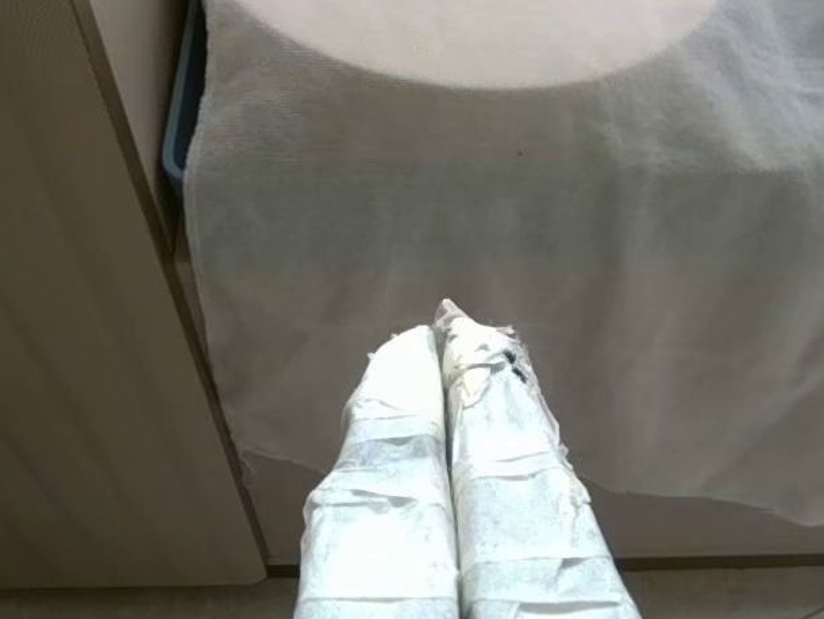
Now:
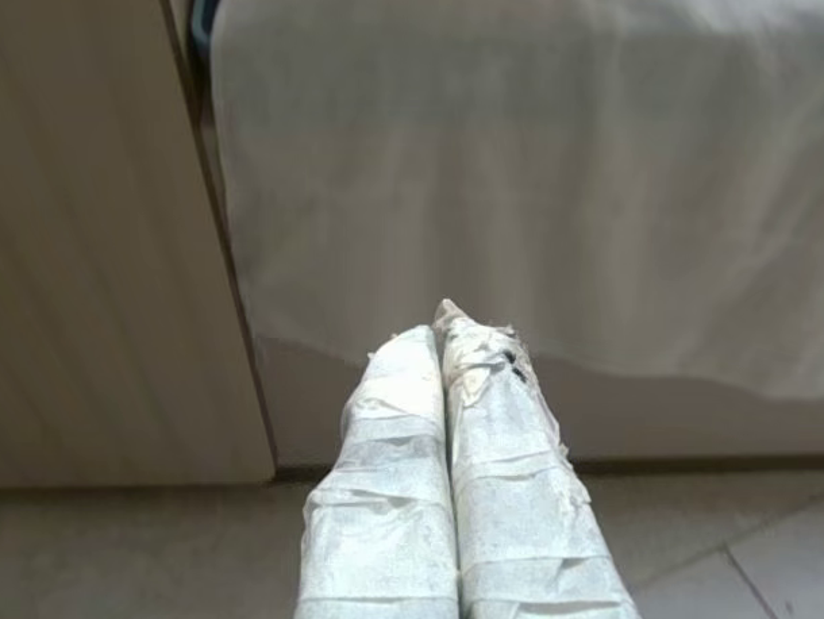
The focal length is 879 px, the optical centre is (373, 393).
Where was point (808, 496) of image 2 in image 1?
out of view
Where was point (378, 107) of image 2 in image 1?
[376, 246]
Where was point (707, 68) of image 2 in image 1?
[749, 205]
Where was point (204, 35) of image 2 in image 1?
[176, 169]
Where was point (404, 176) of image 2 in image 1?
[405, 312]
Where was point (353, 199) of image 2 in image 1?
[347, 335]
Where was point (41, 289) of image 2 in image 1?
[4, 418]
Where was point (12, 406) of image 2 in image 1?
out of view
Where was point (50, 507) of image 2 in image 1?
[28, 602]
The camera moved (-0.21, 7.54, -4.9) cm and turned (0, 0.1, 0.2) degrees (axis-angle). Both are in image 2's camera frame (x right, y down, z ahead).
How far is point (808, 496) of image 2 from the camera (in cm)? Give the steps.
Match in image 1: out of view, so can't triangulate
Depth by eye ≈ 78.0 cm
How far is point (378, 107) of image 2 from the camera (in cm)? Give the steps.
Match in image 1: (376, 246)
Lens distortion: small
With the camera's turn undone = (376, 246) rotated by (0, -0.1, -0.2) degrees = (374, 246)
Disparity in y = 246 - 107 = 139 px
Pixels from centre = 246 - 393 = -147 px
Depth = (focal length * move down - pixels from centre * move ahead) / disparity = (879 * 7.54 - (-147) * (-4.9)) / 139 = (6627.66 - 720.3) / 139 = 5907.36 / 139 = 42.5 cm
